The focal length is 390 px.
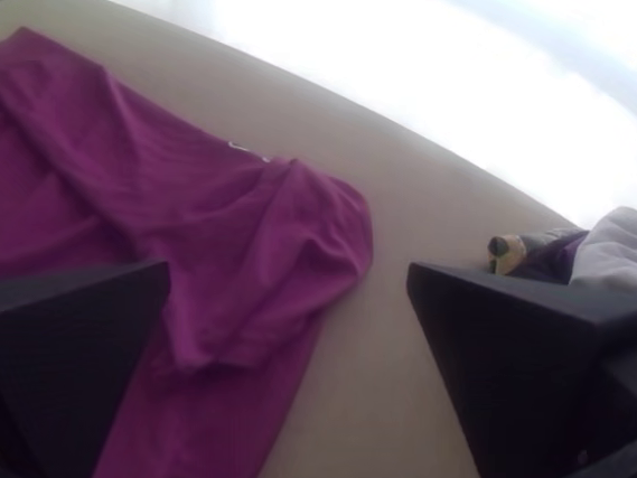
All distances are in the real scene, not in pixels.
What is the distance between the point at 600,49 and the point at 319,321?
0.581 metres

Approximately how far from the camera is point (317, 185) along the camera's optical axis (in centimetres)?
29.4

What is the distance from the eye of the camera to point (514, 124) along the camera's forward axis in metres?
0.578

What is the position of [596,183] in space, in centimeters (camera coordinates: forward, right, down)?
(55.6, 50.1, -7.5)

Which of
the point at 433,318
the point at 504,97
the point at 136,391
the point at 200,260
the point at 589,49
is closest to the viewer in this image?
the point at 433,318

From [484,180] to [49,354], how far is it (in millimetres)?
454

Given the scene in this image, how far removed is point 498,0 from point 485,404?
609 millimetres

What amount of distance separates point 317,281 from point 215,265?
68mm

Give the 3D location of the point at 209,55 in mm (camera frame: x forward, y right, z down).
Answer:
(454, -144, -241)

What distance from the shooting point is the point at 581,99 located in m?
0.492

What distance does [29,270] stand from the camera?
0.208 metres

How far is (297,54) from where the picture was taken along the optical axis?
2.220ft

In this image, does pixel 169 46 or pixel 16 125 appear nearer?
pixel 16 125

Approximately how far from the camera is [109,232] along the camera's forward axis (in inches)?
9.64

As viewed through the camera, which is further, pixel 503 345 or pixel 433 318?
pixel 433 318

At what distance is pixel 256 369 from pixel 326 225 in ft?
0.380

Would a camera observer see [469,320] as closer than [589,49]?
Yes

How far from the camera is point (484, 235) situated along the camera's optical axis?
36.4 cm

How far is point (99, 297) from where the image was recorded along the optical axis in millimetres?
68

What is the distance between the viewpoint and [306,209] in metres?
0.279

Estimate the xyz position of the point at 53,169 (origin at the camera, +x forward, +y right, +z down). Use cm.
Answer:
(26.2, -22.0, -4.9)

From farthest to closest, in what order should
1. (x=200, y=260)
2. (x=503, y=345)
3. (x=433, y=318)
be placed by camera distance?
(x=200, y=260) → (x=433, y=318) → (x=503, y=345)

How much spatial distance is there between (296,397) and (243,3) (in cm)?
72.2
